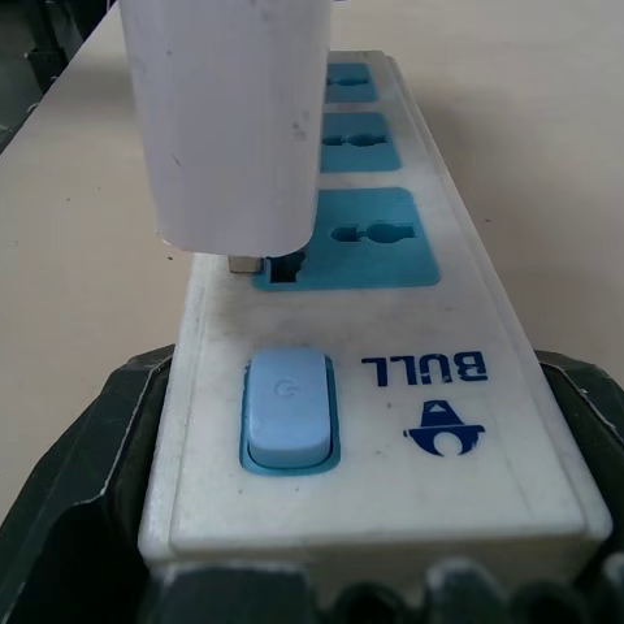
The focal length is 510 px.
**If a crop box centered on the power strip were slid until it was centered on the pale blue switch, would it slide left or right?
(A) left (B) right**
A

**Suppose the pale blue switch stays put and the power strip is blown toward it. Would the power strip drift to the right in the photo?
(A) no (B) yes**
A

